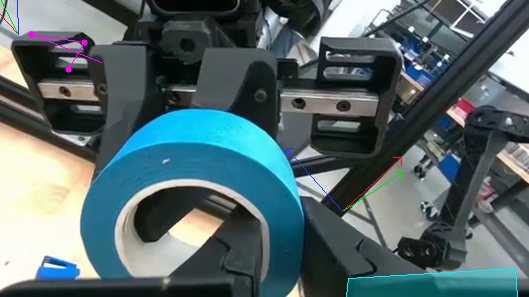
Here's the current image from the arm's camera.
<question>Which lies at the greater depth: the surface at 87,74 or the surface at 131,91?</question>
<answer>surface at 87,74</answer>
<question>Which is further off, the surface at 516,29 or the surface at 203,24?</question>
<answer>surface at 516,29</answer>
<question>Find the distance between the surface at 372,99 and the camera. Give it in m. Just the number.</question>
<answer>0.152</answer>
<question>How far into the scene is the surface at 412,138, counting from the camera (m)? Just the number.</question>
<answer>0.486</answer>
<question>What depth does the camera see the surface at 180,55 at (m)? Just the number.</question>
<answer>0.156</answer>
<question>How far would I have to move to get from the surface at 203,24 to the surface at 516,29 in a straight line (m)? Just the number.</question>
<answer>0.426</answer>
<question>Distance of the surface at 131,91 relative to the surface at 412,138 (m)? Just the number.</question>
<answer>0.441</answer>
